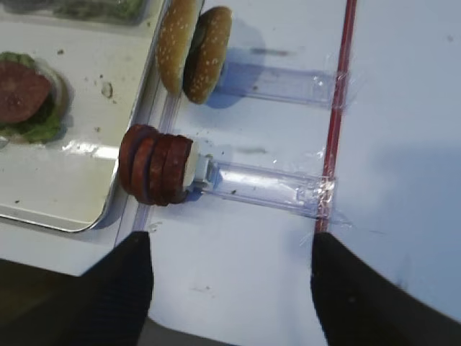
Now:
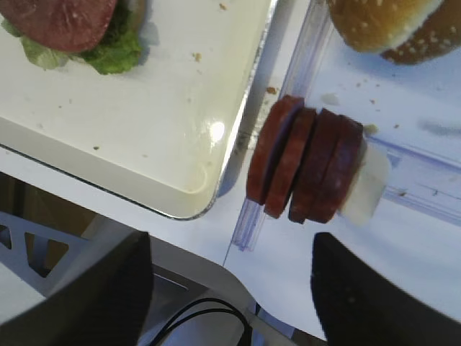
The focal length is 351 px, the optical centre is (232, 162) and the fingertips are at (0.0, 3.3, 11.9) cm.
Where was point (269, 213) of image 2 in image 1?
[135, 191]
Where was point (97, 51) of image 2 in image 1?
[29, 127]
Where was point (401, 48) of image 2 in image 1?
[193, 87]
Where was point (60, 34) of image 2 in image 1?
[8, 112]
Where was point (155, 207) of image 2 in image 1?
[55, 226]
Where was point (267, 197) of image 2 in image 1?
[132, 176]
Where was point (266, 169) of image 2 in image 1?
[129, 159]
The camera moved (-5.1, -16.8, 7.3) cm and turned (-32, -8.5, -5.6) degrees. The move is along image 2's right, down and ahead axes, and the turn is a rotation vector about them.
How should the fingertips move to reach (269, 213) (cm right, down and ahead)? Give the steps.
Match in image 1: (135, 191)
Lens distortion: small
Corrected for the turn = (135, 191) rotated by (32, 8.5, 5.6) degrees = (190, -25)
Shift in y = -25 - 213 = -238 px
Pixels from centre = -25 - 162 = -187 px
Depth = (focal length * move down - pixels from centre * move ahead) / shift = (351 * (-16.8) - (-187) * 7.3) / (-238) = (-5896.8 - (-1365.1)) / (-238) = -4531.7 / (-238) = 19.0 cm
Right of the camera = (x - centre x) * depth / focal length = (269 - 232) * 19.0 / 351 = 2.0 cm
Down from the camera = (y - centre y) * depth / focal length = (213 - 162) * 19.0 / 351 = 2.8 cm
Offset = (right, down, depth) - fingertips = (2.0, 2.8, 19.0) - (0.0, 3.3, 11.9) = (2.0, -0.5, 7.1) cm
Would closing now pinch that exact spot? no
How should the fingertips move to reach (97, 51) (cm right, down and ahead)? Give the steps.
Match in image 1: (29, 127)
Lens distortion: small
Corrected for the turn = (29, 127) rotated by (32, 8.5, 5.6) degrees = (68, -119)
Shift in y = -119 - 51 = -170 px
Pixels from centre = -119 - 162 = -281 px
Depth = (focal length * move down - pixels from centre * move ahead) / shift = (351 * (-16.8) - (-281) * 7.3) / (-170) = (-5896.8 - (-2051.3)) / (-170) = -3845.5 / (-170) = 22.6 cm
Right of the camera = (x - centre x) * depth / focal length = (97 - 232) * 22.6 / 351 = -8.7 cm
Down from the camera = (y - centre y) * depth / focal length = (51 - 162) * 22.6 / 351 = -7.1 cm
Offset = (right, down, depth) - fingertips = (-8.7, -7.1, 22.6) - (0.0, 3.3, 11.9) = (-8.7, -10.4, 10.7) cm
Would closing now pinch that exact spot? no
